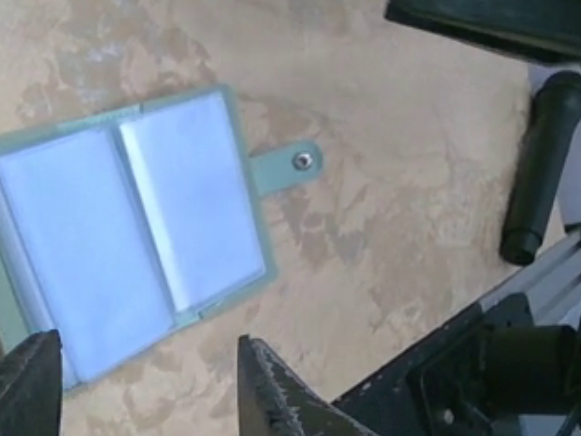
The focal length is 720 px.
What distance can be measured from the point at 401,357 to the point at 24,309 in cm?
28.7

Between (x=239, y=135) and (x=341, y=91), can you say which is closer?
(x=239, y=135)

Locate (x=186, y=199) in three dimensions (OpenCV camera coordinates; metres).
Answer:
(-0.048, -0.008, 0.329)

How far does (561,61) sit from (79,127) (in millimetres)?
207

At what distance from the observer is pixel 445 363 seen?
0.51 metres

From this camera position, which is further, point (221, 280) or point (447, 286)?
point (447, 286)

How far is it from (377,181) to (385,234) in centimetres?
3.6

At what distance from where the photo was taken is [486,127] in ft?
2.14

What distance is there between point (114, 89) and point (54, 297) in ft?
0.35

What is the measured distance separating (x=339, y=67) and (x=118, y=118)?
206 mm

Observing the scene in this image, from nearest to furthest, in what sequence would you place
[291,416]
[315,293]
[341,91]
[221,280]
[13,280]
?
[291,416] → [13,280] → [221,280] → [315,293] → [341,91]

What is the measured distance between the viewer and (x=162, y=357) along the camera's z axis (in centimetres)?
32.1

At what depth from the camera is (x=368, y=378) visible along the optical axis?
45.1 cm

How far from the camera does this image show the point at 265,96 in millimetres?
411

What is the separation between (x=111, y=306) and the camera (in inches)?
11.32

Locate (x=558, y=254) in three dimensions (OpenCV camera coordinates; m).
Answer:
(0.257, 0.036, 0.737)

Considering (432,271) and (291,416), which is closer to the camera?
(291,416)

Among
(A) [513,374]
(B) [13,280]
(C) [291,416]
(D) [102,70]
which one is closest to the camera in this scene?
(C) [291,416]

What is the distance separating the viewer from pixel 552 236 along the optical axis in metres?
0.74

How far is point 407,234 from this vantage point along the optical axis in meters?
0.51

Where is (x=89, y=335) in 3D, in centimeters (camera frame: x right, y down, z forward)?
(-8.0, 4.7, 27.7)

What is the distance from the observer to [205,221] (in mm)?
335

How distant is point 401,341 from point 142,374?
8.89 inches
